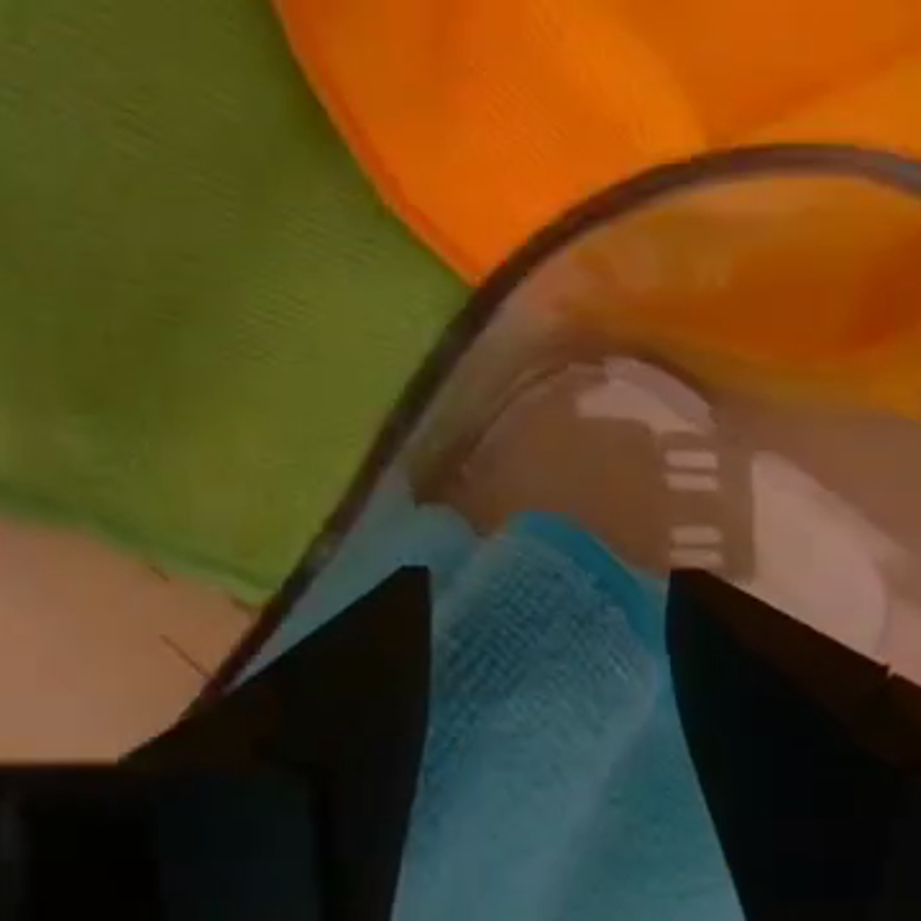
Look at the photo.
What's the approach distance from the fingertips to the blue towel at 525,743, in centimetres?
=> 0.8 centimetres
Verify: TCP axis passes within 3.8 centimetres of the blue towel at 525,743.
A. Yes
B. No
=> A. Yes
